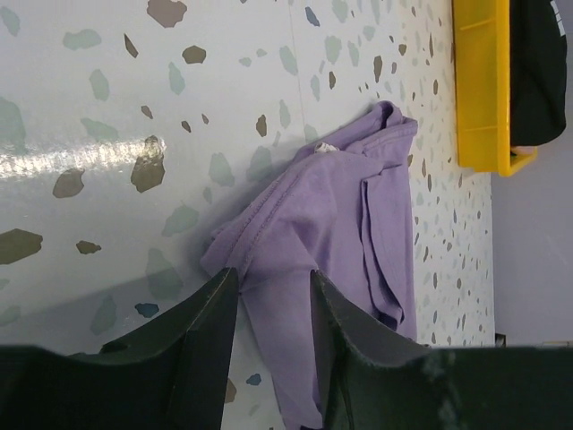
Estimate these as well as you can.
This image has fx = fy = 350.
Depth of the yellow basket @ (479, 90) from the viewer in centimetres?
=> 43.0
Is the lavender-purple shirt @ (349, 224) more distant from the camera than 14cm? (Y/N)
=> Y
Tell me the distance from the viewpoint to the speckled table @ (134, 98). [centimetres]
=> 14.7
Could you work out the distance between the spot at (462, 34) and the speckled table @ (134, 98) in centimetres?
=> 43.9
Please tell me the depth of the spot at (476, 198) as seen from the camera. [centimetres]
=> 54.8
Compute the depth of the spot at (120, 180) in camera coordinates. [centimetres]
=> 14.4
